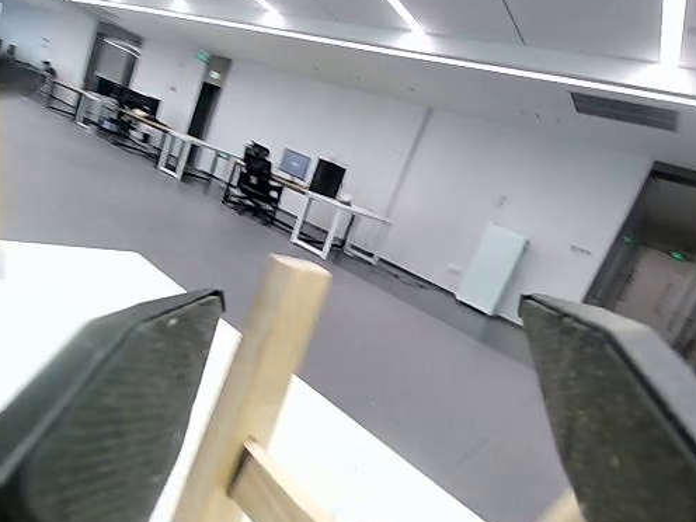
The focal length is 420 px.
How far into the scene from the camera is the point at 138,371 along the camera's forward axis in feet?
0.229

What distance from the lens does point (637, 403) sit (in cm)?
5.7

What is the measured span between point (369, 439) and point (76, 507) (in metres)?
0.497

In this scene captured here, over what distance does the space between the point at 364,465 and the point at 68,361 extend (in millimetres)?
451

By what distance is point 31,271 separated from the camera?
62.6 cm

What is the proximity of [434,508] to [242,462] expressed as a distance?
299 millimetres

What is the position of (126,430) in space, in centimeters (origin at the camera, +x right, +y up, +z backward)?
(-3.4, -2.6, -6.7)

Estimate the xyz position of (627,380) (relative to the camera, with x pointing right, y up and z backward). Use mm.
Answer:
(41, -17, -59)

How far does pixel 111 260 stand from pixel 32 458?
827 millimetres

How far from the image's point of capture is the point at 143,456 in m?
0.071

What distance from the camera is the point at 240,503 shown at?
210mm

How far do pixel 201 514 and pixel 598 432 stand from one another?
206 millimetres

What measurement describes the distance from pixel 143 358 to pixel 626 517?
3.08 inches

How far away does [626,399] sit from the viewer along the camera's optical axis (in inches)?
2.33

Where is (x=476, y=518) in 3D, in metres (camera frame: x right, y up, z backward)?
(0.135, -0.271, -0.432)

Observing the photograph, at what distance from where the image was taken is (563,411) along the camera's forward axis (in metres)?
0.076

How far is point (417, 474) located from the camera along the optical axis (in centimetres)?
48.2

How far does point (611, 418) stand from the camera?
0.206ft
